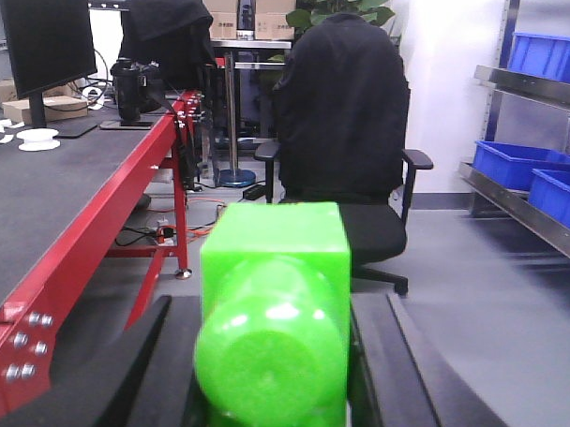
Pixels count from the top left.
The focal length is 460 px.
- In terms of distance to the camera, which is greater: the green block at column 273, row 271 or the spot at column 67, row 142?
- Out of the green block at column 273, row 271 and the spot at column 67, row 142, the one further from the camera is the spot at column 67, row 142.
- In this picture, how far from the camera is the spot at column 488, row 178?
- Measured from the camera, the spot at column 488, row 178 is 2.32 metres away.
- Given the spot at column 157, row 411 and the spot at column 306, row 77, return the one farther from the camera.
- Of the two, the spot at column 157, row 411 and the spot at column 306, row 77, the farther is the spot at column 306, row 77.
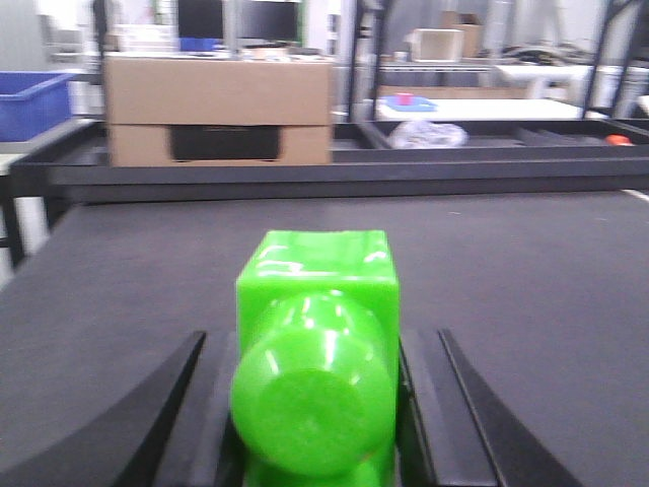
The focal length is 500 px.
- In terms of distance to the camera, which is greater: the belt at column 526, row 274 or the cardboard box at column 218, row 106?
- Out of the belt at column 526, row 274 and the cardboard box at column 218, row 106, the one further from the camera is the cardboard box.
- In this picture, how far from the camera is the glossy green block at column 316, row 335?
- Measured from the camera, the glossy green block at column 316, row 335 is 0.09 metres away.
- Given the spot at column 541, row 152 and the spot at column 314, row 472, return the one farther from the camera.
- Of the two, the spot at column 541, row 152 and the spot at column 314, row 472, the farther is the spot at column 541, row 152.
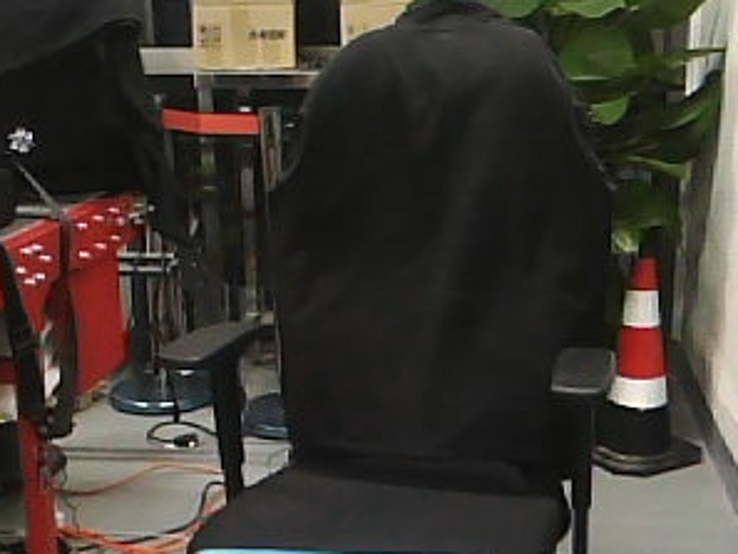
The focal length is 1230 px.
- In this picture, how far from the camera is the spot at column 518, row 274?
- Measured from the camera, the spot at column 518, row 274 is 1.89 metres away.
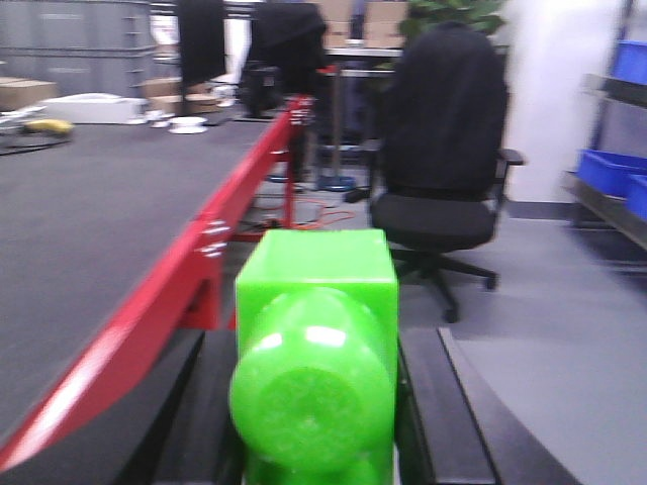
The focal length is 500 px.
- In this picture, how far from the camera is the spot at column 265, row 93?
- Measured from the camera, the spot at column 265, row 93 is 1.95 metres away.
